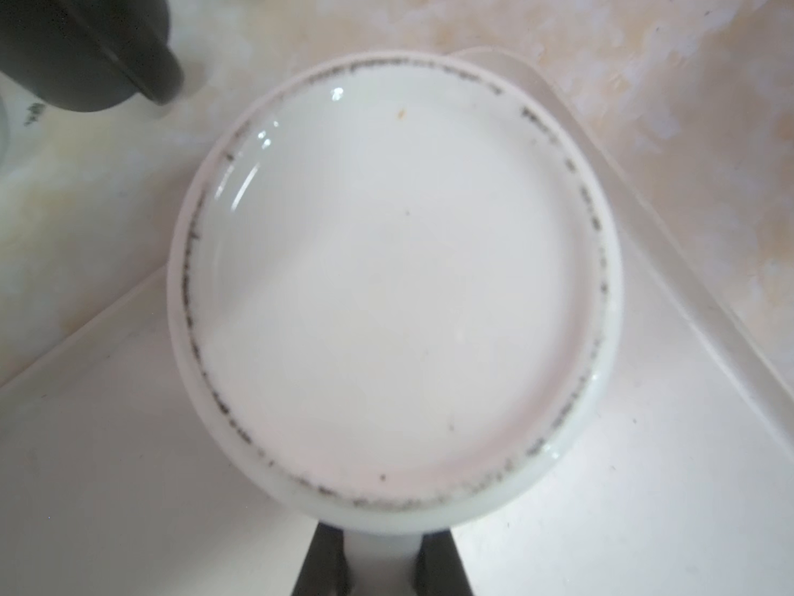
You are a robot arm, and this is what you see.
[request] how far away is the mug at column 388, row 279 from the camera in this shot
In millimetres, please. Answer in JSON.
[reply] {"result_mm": 63}
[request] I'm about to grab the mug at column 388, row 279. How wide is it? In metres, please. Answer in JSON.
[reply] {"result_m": 0.076}
